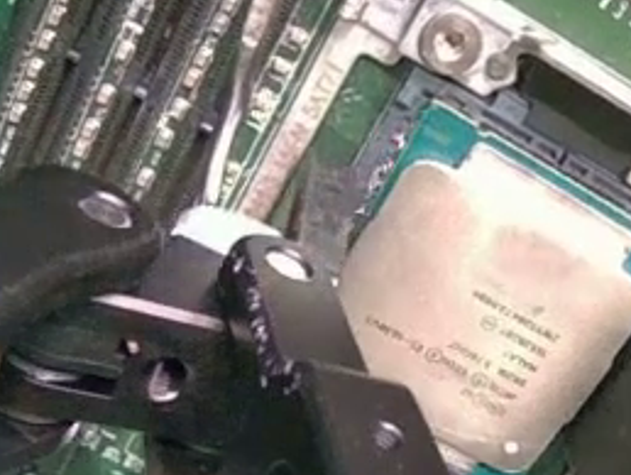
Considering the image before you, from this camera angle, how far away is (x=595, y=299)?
0.140 m

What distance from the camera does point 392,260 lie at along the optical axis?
0.143 meters

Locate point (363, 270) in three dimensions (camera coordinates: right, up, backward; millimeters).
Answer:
(7, -5, -144)

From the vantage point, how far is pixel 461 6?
0.136 meters

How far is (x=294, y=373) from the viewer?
0.092m

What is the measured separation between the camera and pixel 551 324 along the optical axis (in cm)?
14.1

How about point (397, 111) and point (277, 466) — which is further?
point (397, 111)

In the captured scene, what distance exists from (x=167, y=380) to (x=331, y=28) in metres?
0.061

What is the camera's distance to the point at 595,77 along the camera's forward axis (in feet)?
0.458

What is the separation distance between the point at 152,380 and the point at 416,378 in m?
0.052

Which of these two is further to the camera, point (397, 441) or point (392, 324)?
point (392, 324)

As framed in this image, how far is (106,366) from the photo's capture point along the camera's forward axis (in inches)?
4.03

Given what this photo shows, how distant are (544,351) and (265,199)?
1.91 inches

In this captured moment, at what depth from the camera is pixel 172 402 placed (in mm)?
105

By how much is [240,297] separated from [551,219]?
0.179 ft

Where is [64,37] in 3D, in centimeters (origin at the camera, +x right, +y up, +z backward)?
(-3.5, 2.8, -14.5)

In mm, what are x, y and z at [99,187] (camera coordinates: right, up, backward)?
(-23, 5, -110)

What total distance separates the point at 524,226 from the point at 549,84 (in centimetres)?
2.1

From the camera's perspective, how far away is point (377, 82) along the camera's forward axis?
0.477 feet

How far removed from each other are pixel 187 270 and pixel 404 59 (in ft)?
0.167

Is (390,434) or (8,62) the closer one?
(390,434)
